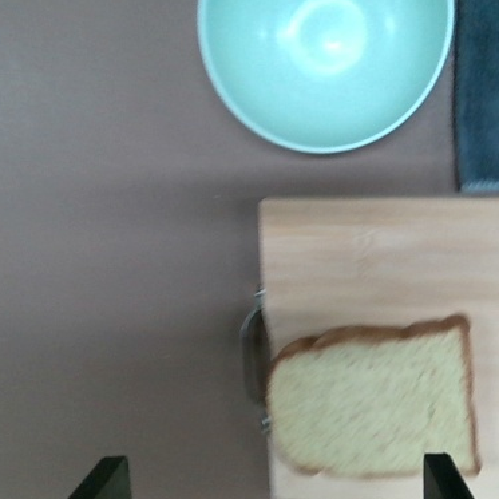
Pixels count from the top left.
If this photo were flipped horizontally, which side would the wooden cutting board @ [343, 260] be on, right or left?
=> Left
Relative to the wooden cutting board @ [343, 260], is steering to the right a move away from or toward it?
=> Toward
